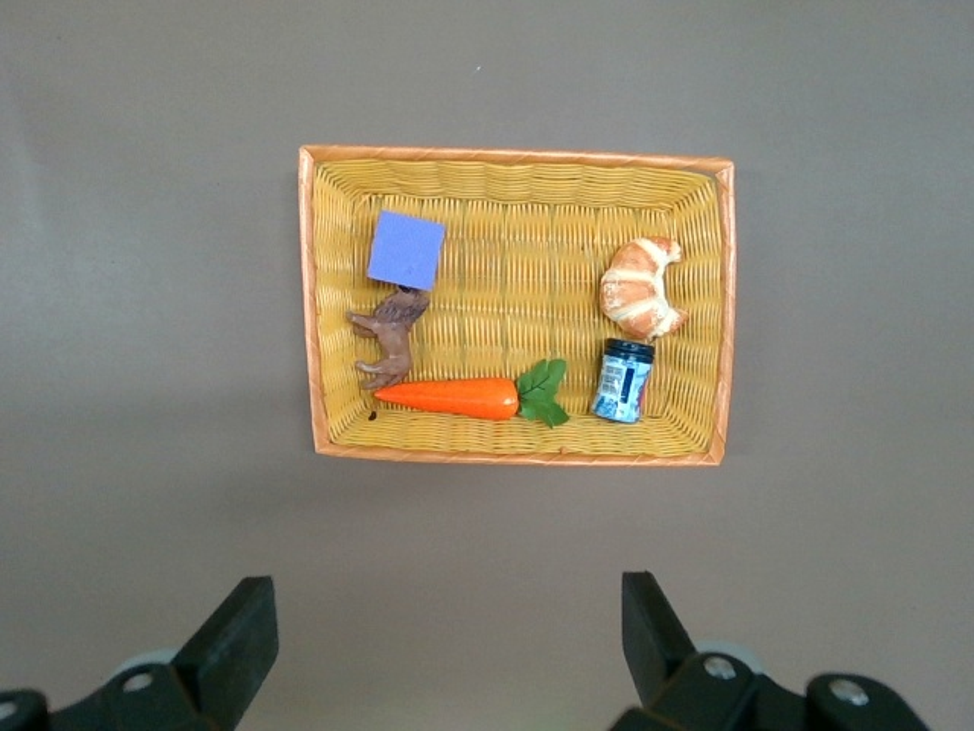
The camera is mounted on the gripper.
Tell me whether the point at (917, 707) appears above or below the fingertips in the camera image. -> below
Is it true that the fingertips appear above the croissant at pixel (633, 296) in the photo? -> no
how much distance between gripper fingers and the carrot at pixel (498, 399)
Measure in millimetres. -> 421 mm
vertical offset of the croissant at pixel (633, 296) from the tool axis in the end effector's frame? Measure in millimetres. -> 81 mm up
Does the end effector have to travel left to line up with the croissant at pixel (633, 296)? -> no
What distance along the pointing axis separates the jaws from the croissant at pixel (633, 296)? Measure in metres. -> 0.404 m
